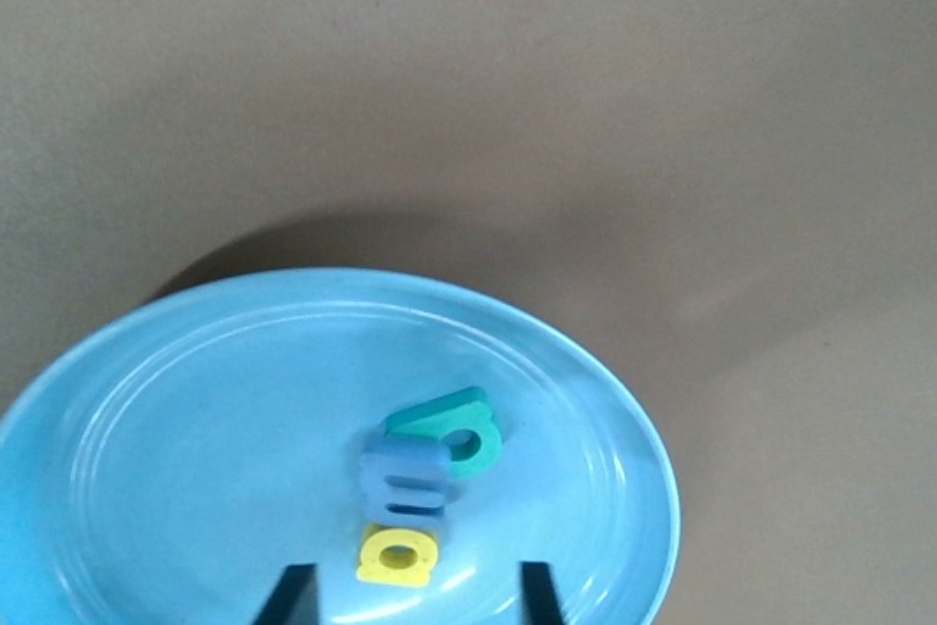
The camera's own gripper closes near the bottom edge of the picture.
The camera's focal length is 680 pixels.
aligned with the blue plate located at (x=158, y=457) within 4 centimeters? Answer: no
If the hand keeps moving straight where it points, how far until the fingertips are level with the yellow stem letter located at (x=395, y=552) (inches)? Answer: The yellow stem letter located at (x=395, y=552): 2 inches.
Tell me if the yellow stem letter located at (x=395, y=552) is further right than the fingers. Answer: no
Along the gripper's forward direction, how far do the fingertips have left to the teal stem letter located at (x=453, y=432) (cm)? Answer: 4 centimeters ahead.
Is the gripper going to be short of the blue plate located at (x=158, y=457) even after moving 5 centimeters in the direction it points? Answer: no
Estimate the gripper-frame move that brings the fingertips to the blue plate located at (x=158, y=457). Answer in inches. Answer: You'd move 3 inches to the left, 1 inch up and 1 inch forward.
